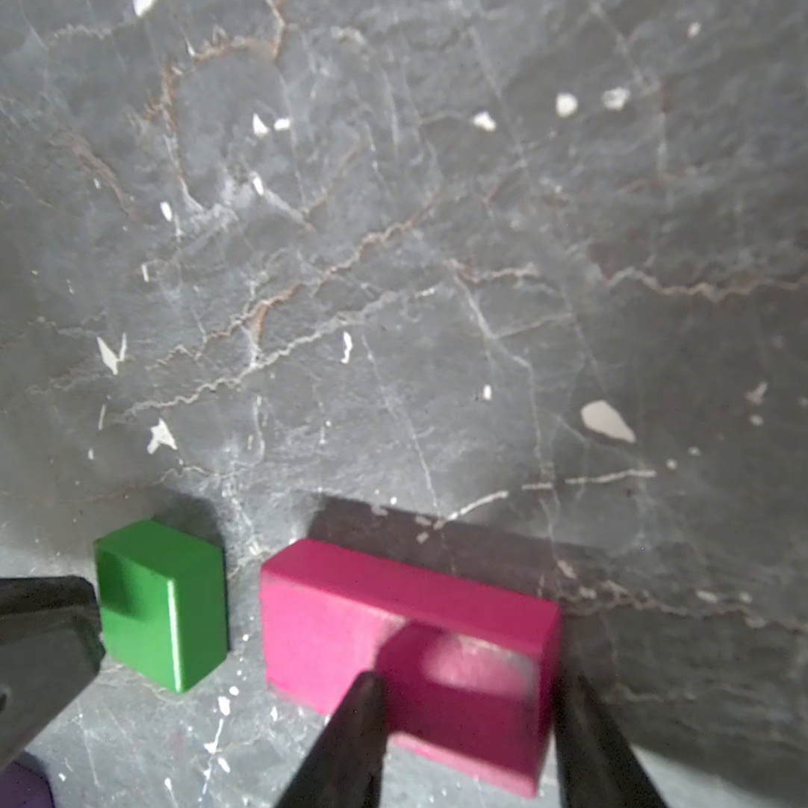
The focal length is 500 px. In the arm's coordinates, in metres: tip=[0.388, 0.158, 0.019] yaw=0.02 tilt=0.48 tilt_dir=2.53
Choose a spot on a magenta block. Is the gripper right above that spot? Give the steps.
Magenta block: at (405, 625)
Going straight down, the gripper lands at: (482, 694)
Offset right in the image ≈ -0.012 m
Offset up in the image ≈ 0.014 m
Image right, in the arm's axes = (cos(yaw), sin(yaw)) = (cos(0.02), sin(0.02)) = (1.000, 0.020)
Image up, in the arm's axes = (-sin(yaw), cos(yaw)) = (-0.020, 1.000)
Move = offset right × image right + offset up × image up = -0.012 × (1.000, 0.020) + 0.014 × (-0.020, 1.000) = (-0.012, 0.014) m
New position = tip + move = (0.388, 0.158) + (-0.012, 0.014) = (0.376, 0.172) m
Length of the move = √((-0.012)² + 0.014²) = 0.018 m
Lined up (within 0.02 m)? 0.018 < 0.02, so yes
